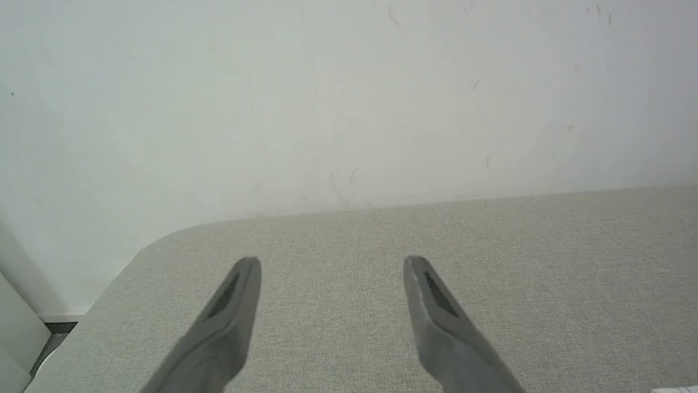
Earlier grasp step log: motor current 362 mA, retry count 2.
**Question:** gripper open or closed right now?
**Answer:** open

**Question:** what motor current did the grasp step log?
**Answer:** 362 mA

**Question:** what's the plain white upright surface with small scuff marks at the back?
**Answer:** a wall

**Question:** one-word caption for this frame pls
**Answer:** Empty

**Question:** I need to know: is the surface at x=360, y=192 over 1000 mm from the camera? Yes or no?
**Answer:** No

